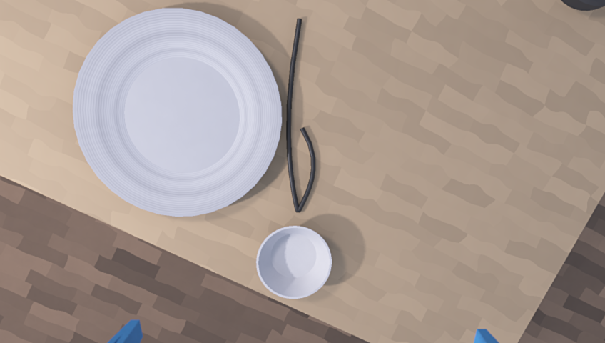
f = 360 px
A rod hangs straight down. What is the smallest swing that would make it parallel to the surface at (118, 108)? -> 70 degrees
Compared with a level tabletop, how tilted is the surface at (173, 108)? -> 0 degrees
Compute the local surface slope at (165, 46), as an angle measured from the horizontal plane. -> 20 degrees
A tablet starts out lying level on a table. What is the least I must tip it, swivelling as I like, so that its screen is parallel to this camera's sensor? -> 7 degrees
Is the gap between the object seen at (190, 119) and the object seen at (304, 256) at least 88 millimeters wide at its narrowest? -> no
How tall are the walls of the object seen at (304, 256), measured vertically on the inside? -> 22 millimeters
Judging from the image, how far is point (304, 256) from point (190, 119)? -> 201 millimeters
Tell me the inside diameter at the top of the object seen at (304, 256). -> 79 millimeters
